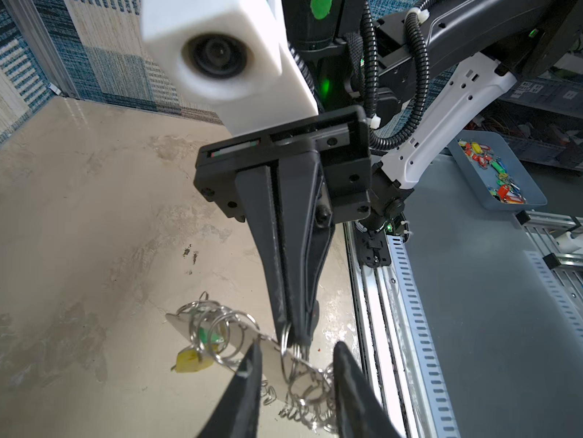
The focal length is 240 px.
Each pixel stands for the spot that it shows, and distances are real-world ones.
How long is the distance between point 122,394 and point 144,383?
2.5cm

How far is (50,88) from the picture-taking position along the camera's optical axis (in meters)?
0.617

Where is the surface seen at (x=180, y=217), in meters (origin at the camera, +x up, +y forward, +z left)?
(0.004, 0.488, 0.218)

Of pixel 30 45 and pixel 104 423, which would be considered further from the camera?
pixel 30 45

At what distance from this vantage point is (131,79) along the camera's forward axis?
639 mm

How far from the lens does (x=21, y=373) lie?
1.060 ft

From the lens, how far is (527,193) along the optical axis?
27.68 inches

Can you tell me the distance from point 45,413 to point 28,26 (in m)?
0.708

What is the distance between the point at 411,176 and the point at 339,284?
0.740ft

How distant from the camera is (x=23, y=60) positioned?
0.547 meters

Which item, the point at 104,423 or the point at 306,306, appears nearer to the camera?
the point at 306,306

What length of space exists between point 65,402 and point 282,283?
15.28 inches

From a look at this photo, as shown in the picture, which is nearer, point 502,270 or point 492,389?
point 492,389

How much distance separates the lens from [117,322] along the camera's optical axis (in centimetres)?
37.2

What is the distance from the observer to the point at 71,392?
1.057 ft

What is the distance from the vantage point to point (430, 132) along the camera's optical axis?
36.4 centimetres

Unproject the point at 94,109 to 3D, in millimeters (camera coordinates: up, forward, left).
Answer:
(253, 609, 485)

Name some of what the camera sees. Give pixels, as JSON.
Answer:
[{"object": "yellow tag", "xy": [188, 360]}]
